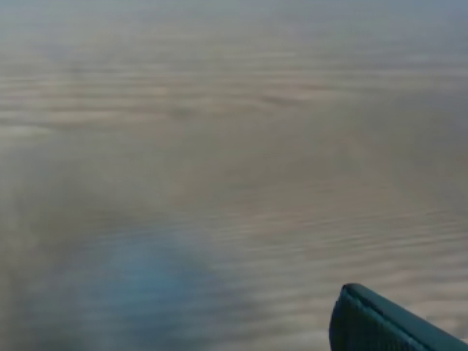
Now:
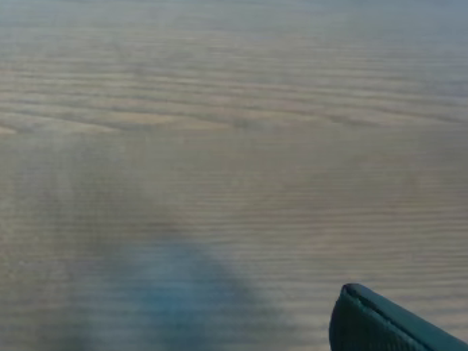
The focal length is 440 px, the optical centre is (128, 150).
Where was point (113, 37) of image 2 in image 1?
[47, 37]
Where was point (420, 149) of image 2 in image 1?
[348, 122]
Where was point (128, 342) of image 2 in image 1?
[81, 340]
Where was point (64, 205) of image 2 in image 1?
[7, 211]
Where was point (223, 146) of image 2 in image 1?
[163, 136]
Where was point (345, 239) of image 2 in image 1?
[285, 214]
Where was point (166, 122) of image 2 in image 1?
[105, 117]
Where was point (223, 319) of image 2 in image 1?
[173, 305]
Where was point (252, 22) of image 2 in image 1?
[184, 12]
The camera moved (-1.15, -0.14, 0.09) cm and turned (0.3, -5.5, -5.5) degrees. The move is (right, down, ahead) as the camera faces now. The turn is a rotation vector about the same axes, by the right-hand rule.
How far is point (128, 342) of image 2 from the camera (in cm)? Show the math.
Same point in image 1: (81, 340)
Lens distortion: small
With the camera's turn undone = (81, 340) rotated by (-0.3, 5.5, 5.5) degrees = (105, 338)
Disparity in x = 105 - 128 = -23 px
Pixels from centre = 105 - 128 = -23 px
Depth = (focal length * move right - pixels from centre * move ahead) / disparity = (440 * (-1.15) - (-23) * 0.09) / (-23) = (-506 - (-2.07)) / (-23) = -503.93 / (-23) = 21.9 cm
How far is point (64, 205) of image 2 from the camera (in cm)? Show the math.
Same point in image 1: (7, 211)
Lens distortion: small
With the camera's turn undone = (7, 211) rotated by (-0.3, 5.5, 5.5) degrees = (46, 202)
Disparity in x = 46 - 64 = -18 px
Pixels from centre = 46 - 128 = -82 px
Depth = (focal length * move right - pixels from centre * move ahead) / disparity = (440 * (-1.15) - (-82) * 0.09) / (-18) = (-506 - (-7.38)) / (-18) = -498.62 / (-18) = 27.7 cm
